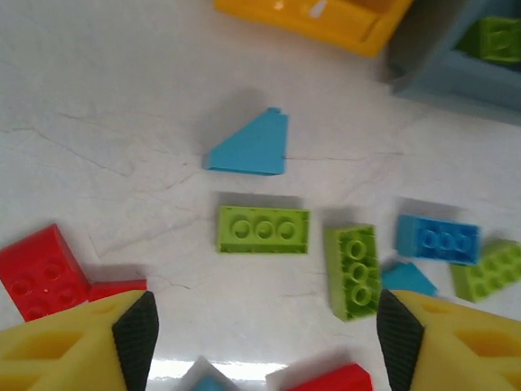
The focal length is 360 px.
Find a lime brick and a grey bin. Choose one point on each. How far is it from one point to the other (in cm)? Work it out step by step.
Lime brick: at (501, 266), depth ≈ 29.1 cm
Grey bin: at (437, 75), depth ≈ 23.2 cm
Gap in the image plane ≈ 16.4 cm
Depth gap = 29.1 - 23.2 = 5.9 cm
Total distance = sqrt(gap in the image plane^2 + depth gap^2) = sqrt(16.4^2 + 5.9^2) = 17.4 cm
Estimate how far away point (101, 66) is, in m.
0.223
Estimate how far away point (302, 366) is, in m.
0.254
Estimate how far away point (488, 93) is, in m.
0.250
